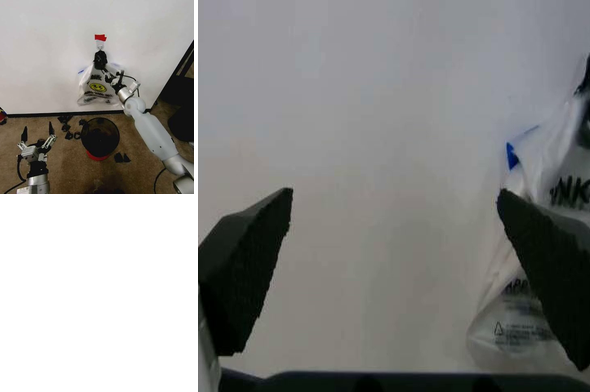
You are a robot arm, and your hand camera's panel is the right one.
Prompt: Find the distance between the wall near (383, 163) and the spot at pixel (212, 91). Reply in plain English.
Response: Best guess: 0.348m.

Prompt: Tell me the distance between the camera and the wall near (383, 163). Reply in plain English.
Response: Estimated at 0.485m.

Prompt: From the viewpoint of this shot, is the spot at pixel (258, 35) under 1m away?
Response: Yep

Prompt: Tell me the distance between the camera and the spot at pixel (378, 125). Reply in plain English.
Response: Roughly 0.475m.

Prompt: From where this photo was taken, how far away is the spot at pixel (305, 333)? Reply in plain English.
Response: The depth is 0.549m.

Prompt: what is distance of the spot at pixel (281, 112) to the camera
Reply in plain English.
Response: Its depth is about 0.482m.

